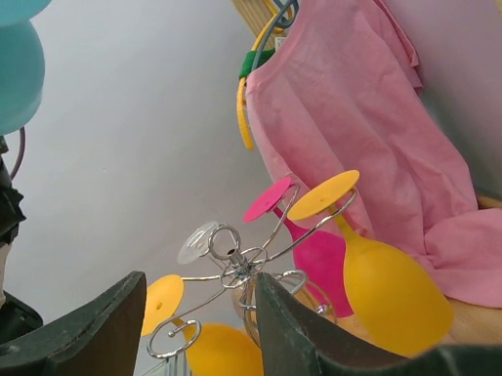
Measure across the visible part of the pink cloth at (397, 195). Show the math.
True size ≈ 47.8 cm
Edges: (290, 32), (468, 302)
Apparent size = √((468 - 290)² + (302 - 32)²) = 323 px
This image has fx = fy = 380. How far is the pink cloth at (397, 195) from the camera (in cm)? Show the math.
Distance = focal length · true size / apparent size = 380 · 47.8 / 323 = 56.2 cm
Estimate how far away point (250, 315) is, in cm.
38.9
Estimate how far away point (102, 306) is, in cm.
10.6
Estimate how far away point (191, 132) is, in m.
0.808
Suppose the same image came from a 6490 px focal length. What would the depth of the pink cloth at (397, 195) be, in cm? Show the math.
Distance = focal length · true size / apparent size = 6490 · 47.8 / 323 = 960.4 cm
